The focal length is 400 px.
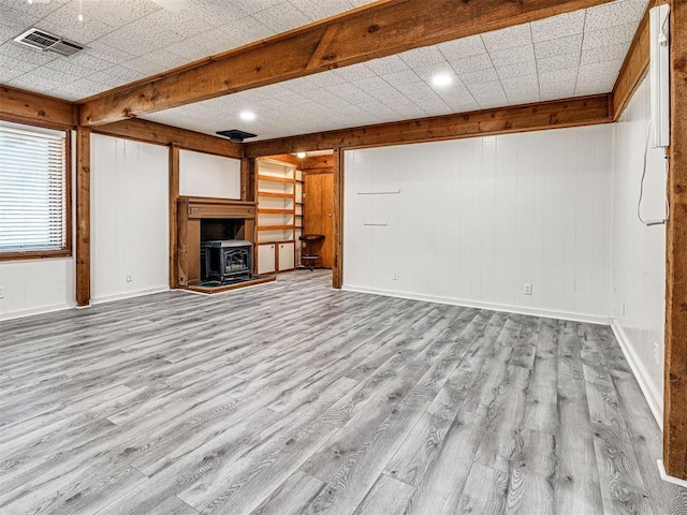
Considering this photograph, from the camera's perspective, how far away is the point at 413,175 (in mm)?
5754

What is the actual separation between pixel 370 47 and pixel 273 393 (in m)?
2.38

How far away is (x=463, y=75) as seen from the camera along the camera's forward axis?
12.5ft

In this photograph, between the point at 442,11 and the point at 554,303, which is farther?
the point at 554,303

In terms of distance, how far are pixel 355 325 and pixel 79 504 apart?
9.79 feet

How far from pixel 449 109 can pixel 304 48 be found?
105 inches

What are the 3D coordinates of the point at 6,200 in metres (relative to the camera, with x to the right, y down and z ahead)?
(-3.80, -0.65, 4.50)

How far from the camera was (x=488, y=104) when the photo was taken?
15.7ft

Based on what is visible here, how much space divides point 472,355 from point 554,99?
3.16 m

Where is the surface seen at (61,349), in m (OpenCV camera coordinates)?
(-2.41, 0.79, 3.41)

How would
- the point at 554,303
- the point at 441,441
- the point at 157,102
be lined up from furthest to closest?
the point at 554,303, the point at 157,102, the point at 441,441

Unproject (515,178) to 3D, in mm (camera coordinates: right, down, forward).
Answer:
(2143, -981, 4953)

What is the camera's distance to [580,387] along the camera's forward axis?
274 centimetres

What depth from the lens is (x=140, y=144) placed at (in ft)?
19.0

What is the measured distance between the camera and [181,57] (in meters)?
3.46

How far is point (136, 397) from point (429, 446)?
1814 mm

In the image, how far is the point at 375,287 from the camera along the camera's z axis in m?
6.23

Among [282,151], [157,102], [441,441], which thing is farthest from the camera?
[282,151]

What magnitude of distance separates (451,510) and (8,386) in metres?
2.88

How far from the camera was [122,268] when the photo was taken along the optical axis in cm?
563

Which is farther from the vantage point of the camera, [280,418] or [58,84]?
[58,84]

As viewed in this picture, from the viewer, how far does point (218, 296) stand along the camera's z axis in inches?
230

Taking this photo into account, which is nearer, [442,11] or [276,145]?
[442,11]
